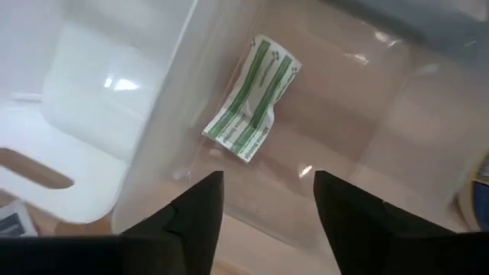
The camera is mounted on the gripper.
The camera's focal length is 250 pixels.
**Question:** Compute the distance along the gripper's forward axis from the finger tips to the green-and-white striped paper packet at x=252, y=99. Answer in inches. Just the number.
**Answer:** 3.6

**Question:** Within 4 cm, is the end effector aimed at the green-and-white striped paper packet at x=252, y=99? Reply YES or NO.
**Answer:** YES.

